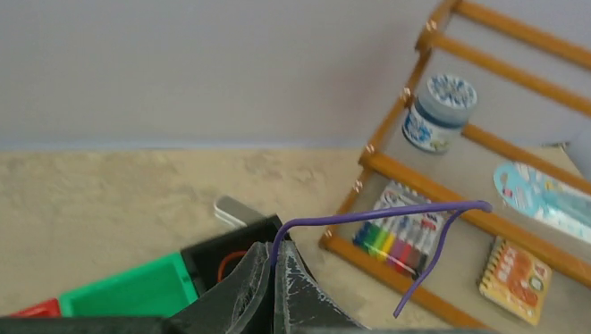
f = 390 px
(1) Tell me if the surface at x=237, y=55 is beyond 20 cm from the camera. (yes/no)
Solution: Yes
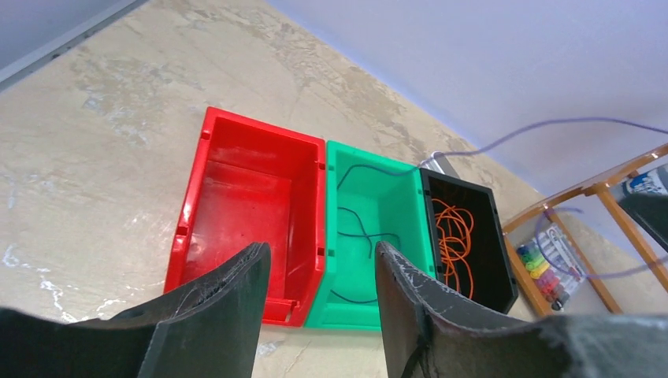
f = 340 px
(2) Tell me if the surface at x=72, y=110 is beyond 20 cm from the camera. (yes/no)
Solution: Yes
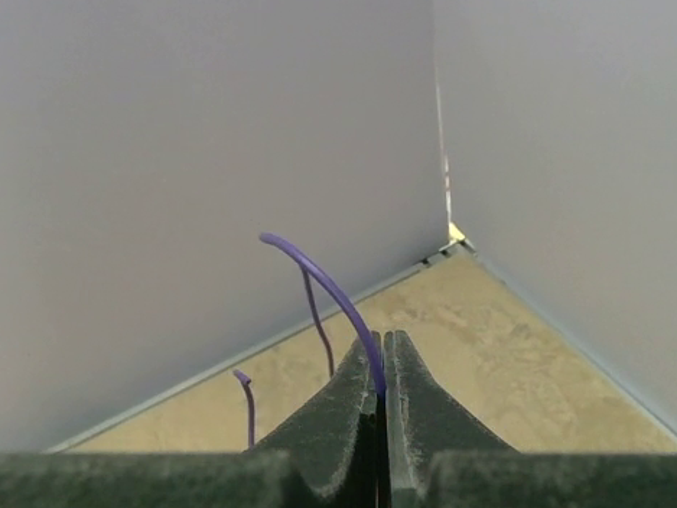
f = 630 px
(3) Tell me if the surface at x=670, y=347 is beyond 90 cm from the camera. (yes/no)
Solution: No
